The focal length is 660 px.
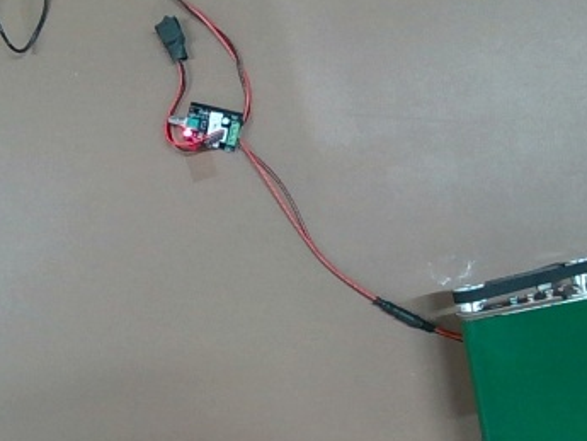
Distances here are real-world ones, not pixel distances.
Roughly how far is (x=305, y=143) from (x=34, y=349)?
1.051ft

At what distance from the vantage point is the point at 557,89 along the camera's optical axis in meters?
0.61

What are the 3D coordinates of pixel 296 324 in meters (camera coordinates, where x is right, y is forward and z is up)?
(0.003, 0.607, -0.097)

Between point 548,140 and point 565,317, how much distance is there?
16.4 centimetres

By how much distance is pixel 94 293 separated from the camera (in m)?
0.61

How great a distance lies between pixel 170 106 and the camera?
0.61 m

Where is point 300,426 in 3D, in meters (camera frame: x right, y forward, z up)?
(0.006, 0.605, -0.194)

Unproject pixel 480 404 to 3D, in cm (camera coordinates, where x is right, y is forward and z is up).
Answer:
(15.4, 54.2, -15.2)

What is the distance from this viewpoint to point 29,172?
0.61 metres

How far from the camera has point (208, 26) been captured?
0.61m

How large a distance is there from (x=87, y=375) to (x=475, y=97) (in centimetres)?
43.7

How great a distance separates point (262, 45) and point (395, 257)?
0.23 meters

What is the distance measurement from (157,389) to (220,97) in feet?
0.91

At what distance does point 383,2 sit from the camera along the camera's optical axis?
61.0cm

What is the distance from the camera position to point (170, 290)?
0.61 m

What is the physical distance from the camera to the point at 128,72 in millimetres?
609

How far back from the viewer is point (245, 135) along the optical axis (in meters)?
0.61

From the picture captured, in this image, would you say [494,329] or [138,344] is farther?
[138,344]

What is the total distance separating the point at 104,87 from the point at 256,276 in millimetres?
222

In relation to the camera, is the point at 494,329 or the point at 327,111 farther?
the point at 327,111
